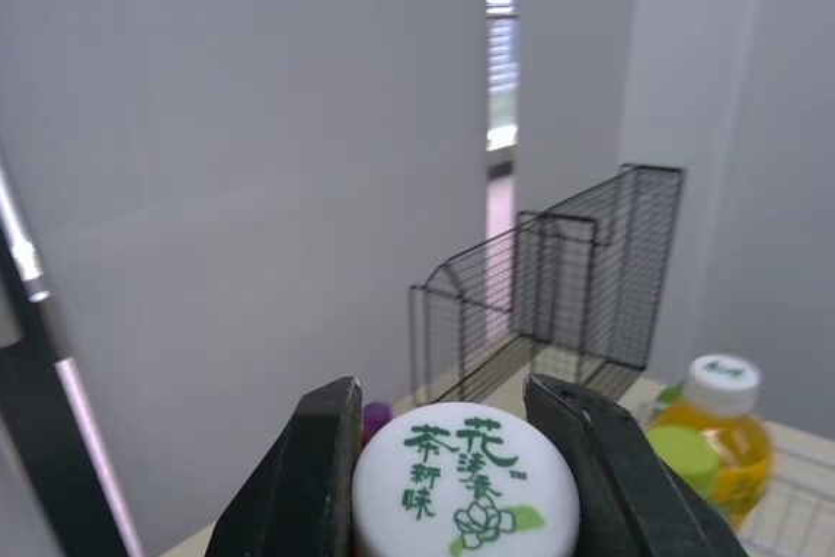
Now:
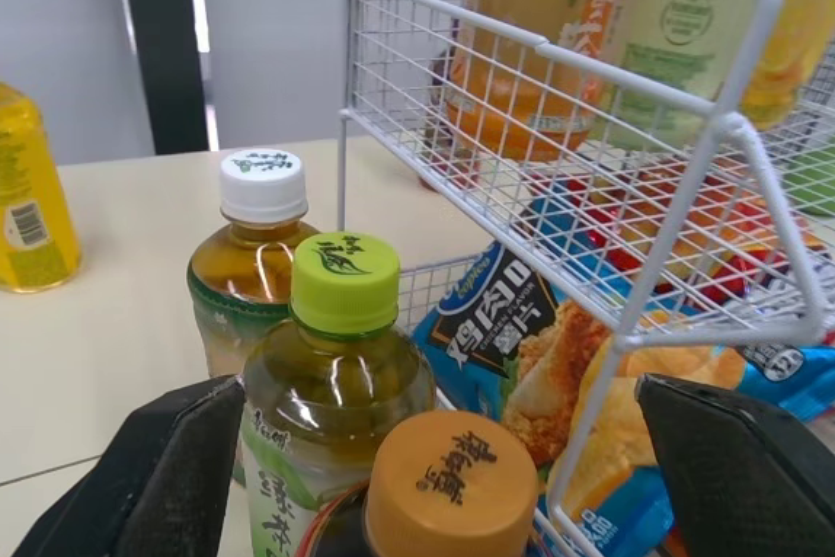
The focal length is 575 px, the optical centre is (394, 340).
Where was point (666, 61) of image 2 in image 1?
out of view
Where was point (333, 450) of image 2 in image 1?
out of view
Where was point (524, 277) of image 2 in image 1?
out of view
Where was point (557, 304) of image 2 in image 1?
out of view
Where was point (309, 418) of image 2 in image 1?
out of view
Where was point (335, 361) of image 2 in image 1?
out of view
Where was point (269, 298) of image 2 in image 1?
out of view
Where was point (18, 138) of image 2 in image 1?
out of view
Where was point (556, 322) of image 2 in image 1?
out of view
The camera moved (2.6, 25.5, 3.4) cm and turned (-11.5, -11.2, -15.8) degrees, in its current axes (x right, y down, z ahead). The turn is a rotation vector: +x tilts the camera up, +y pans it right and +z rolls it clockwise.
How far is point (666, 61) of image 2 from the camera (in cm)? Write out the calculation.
Match in image 1: out of view, so can't triangulate
Depth ≈ 22.5 cm
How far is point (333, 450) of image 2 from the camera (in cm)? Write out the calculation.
Match in image 1: out of view, so can't triangulate
Depth ≈ 16.1 cm
